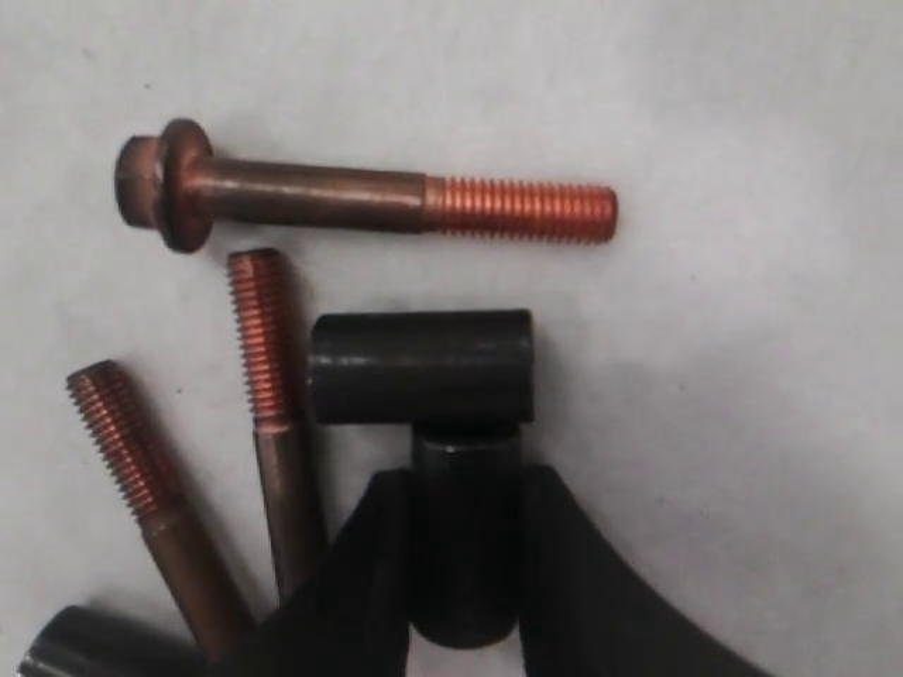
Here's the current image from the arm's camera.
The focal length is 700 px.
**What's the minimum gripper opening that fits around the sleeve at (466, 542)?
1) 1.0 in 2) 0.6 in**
2

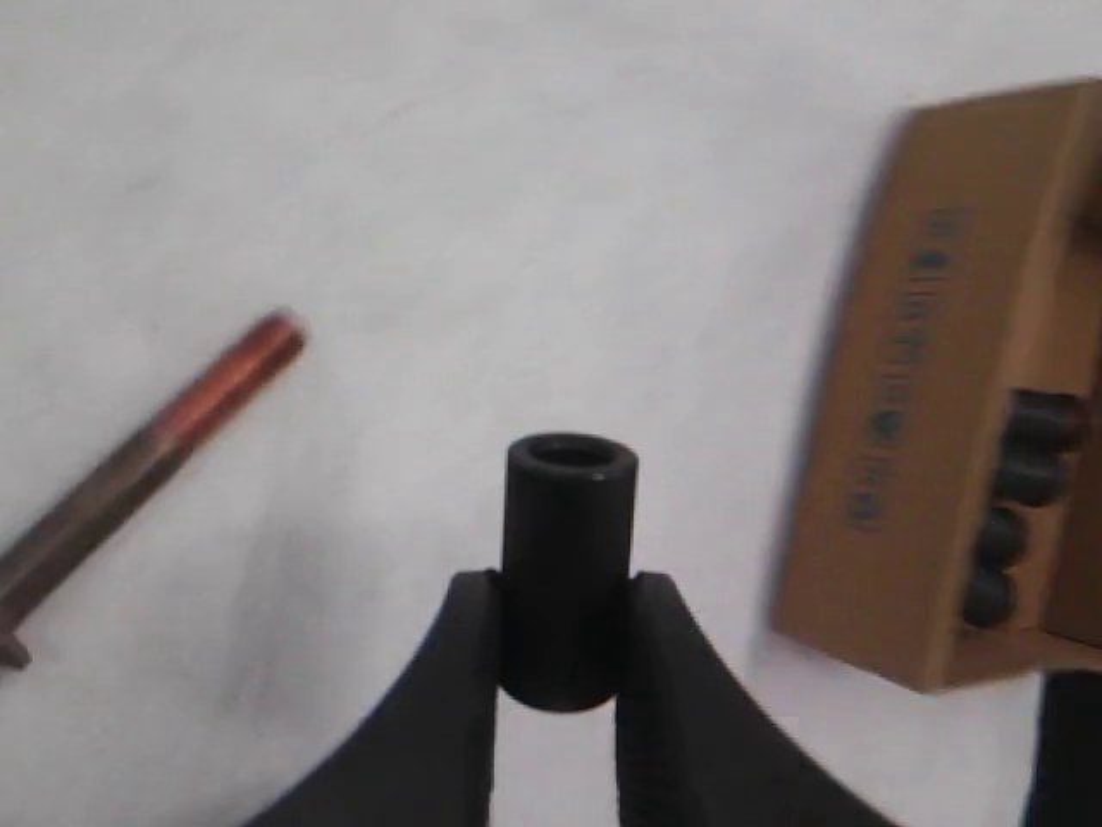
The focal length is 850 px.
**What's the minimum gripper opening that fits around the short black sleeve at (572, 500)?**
0.6 in

